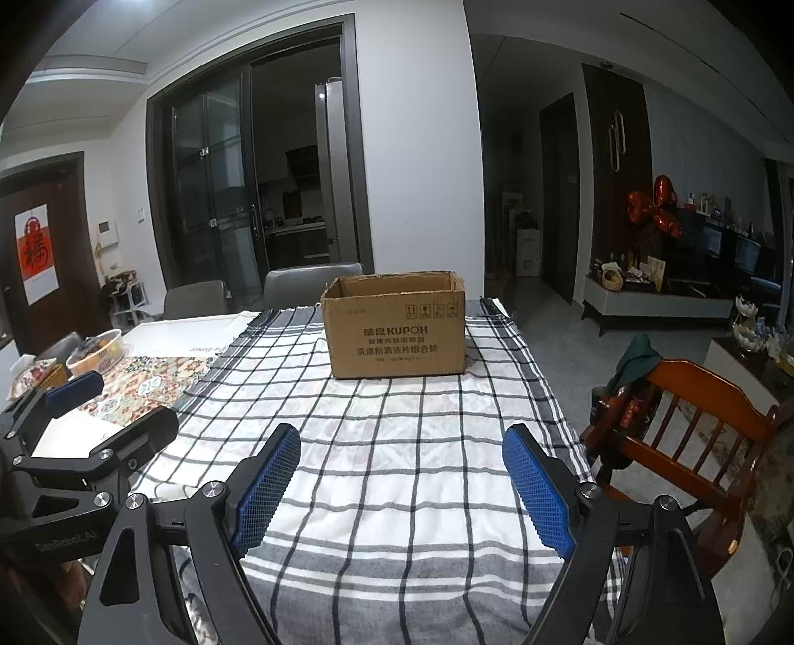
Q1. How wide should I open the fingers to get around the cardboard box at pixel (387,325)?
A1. about 0.232 m

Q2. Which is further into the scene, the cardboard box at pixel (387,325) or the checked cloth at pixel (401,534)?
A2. the cardboard box

